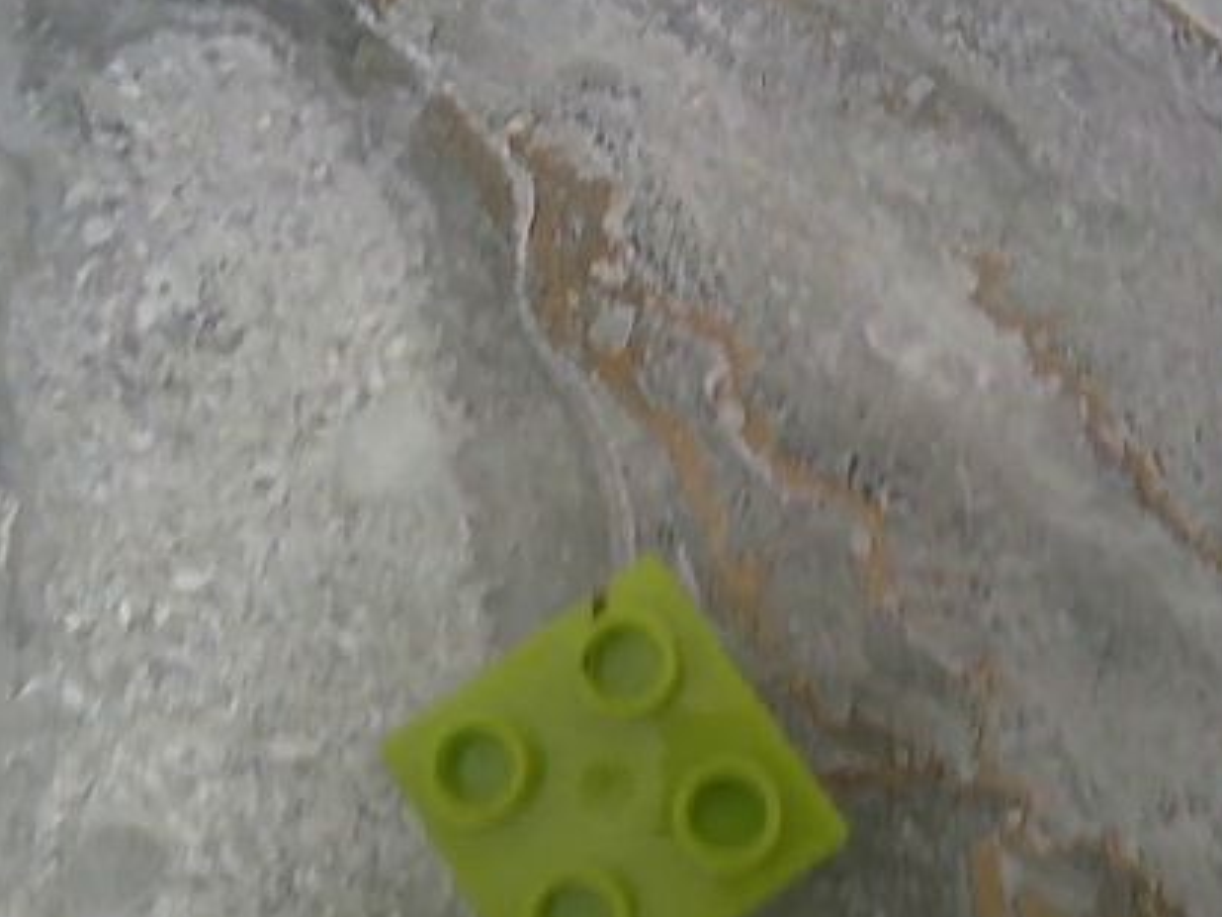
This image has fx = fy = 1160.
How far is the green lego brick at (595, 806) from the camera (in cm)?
10.3
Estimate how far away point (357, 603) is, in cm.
12.8
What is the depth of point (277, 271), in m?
0.137
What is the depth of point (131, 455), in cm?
13.3
